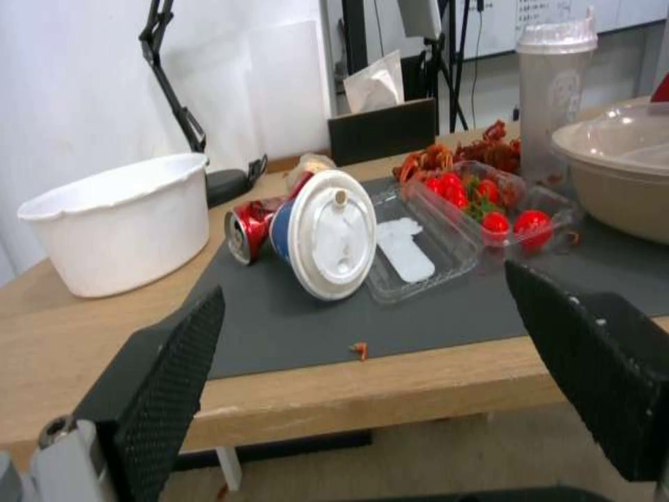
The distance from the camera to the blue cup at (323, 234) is 0.299 meters.
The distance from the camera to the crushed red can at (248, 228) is 0.397 meters.
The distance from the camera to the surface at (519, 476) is 0.997 meters.
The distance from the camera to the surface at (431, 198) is 0.413 meters.
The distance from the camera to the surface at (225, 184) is 0.673 meters.
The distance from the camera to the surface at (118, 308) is 0.394 meters.
